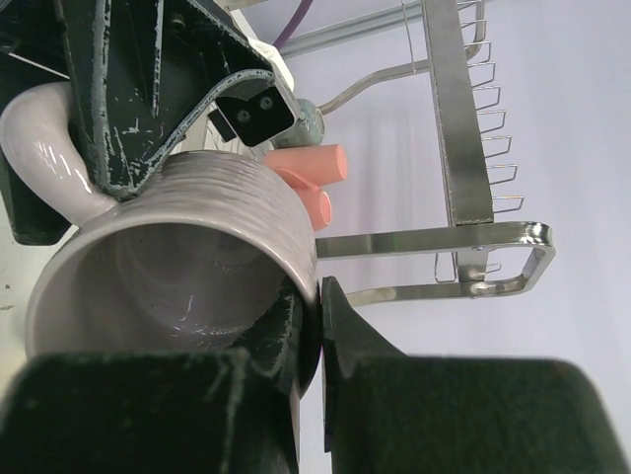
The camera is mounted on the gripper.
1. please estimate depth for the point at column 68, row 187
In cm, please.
around 10.7 centimeters
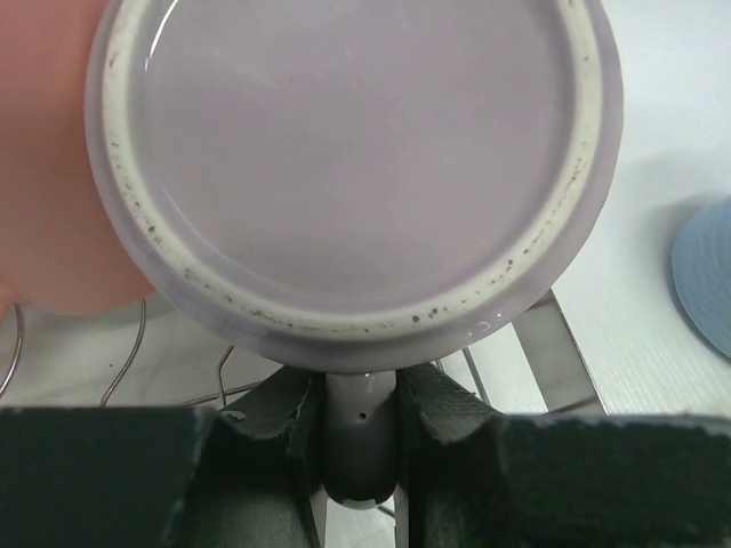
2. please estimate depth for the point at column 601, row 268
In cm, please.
around 24.1 centimeters
